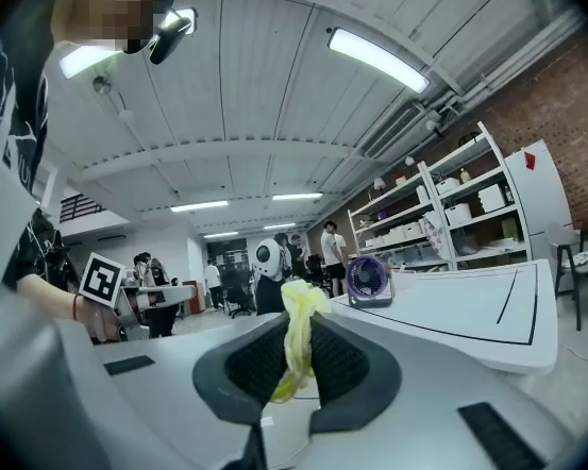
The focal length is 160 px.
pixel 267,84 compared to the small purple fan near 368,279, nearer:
small purple fan near 368,279
